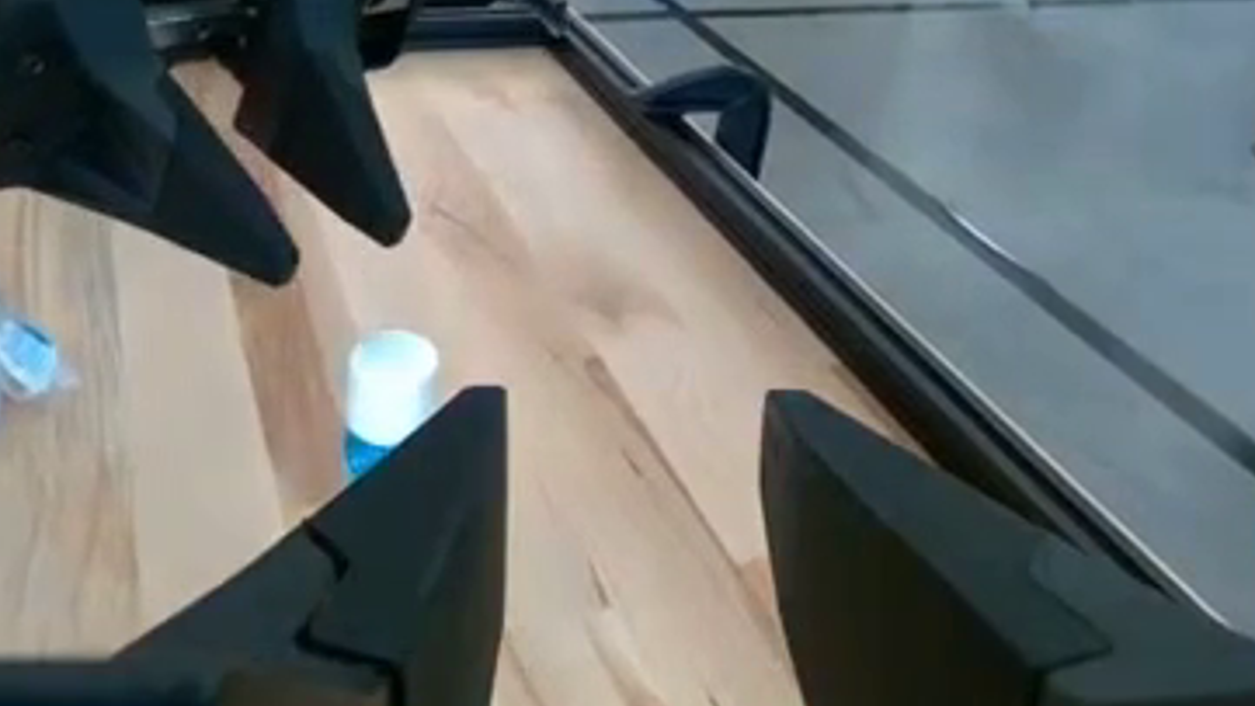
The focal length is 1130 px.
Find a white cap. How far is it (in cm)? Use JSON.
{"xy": [391, 394], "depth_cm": 27.5}
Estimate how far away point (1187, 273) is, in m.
2.302
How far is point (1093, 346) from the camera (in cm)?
202.5
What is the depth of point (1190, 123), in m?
2.992
